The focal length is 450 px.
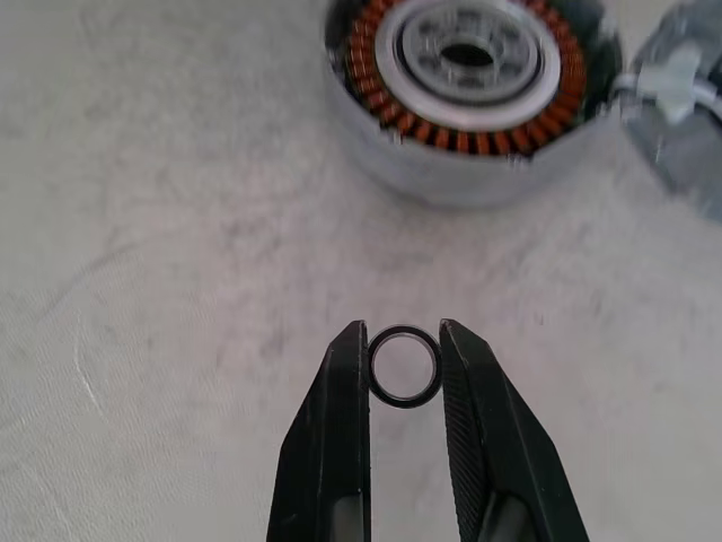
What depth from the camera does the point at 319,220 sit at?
0.486ft

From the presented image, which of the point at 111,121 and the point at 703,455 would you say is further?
the point at 111,121

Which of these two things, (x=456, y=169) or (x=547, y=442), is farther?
(x=456, y=169)

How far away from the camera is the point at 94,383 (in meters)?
0.12

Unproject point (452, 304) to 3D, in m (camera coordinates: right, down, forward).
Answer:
(0.030, 0.011, 0.139)

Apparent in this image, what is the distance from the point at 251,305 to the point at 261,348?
0.046 feet

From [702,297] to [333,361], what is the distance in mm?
130

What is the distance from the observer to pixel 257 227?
146 millimetres

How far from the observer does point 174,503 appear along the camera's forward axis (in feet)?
0.37

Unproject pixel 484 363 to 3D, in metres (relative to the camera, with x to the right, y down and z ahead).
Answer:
(0.023, 0.017, 0.081)

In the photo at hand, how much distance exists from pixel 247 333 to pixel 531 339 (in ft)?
0.28

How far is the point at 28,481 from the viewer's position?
115mm

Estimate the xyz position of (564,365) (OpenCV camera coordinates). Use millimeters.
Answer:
(63, 29, 132)

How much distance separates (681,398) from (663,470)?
0.02 meters

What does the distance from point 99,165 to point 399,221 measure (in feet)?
0.34

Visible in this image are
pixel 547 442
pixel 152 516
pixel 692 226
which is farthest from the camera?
pixel 692 226

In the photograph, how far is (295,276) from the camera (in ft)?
0.46

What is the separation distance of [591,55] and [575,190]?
0.04 m

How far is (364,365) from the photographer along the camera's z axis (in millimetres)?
87

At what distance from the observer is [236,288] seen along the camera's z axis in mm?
138

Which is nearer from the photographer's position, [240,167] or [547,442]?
[547,442]

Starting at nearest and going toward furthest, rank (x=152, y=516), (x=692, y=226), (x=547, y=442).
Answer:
(x=547, y=442) < (x=152, y=516) < (x=692, y=226)

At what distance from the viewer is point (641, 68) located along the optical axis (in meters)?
0.12
